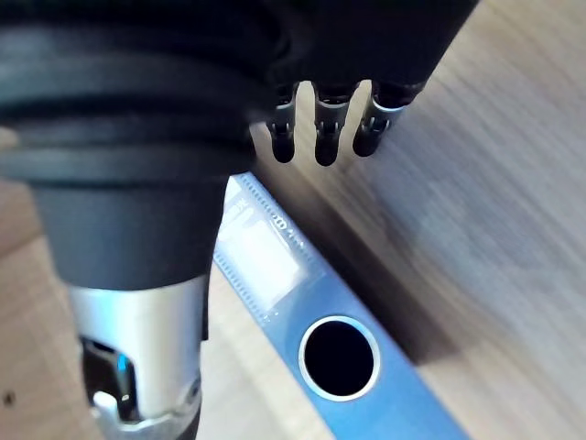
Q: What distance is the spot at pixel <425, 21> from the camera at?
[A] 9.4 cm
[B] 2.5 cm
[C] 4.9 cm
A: [C] 4.9 cm
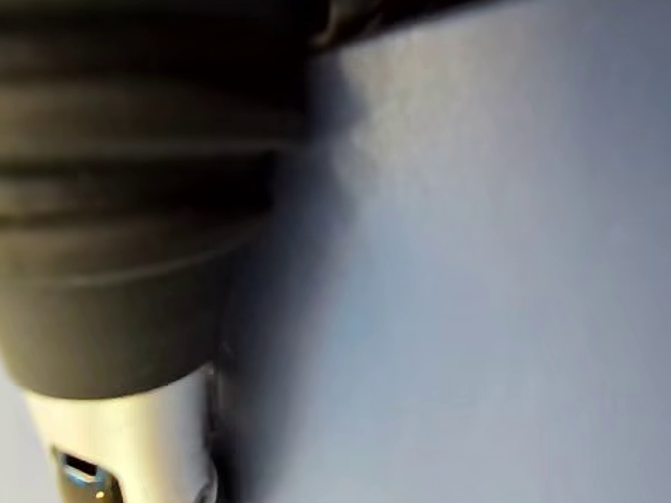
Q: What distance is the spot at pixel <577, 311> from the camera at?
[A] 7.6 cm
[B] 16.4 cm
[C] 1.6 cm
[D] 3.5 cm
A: [A] 7.6 cm
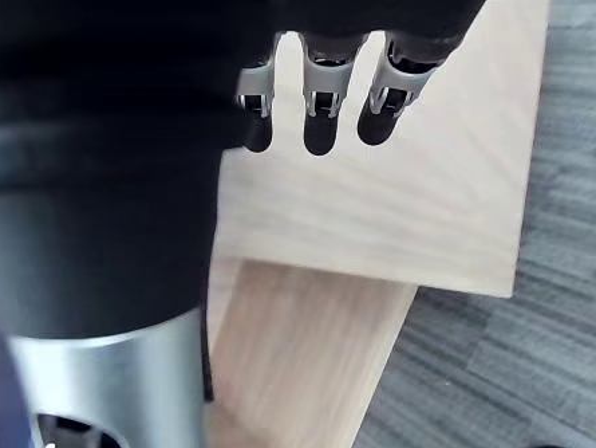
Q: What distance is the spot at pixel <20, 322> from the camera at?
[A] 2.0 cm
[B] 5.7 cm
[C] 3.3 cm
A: [B] 5.7 cm
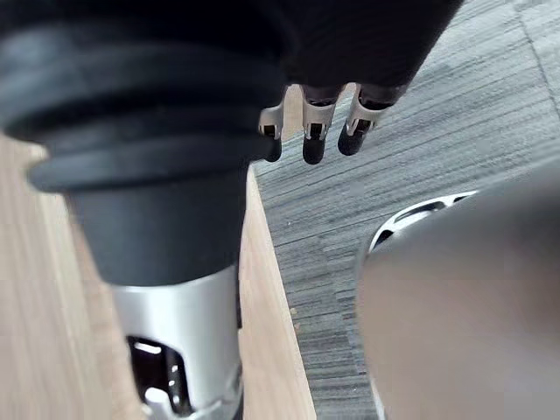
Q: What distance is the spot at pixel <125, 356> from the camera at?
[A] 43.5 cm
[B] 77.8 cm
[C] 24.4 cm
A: [C] 24.4 cm
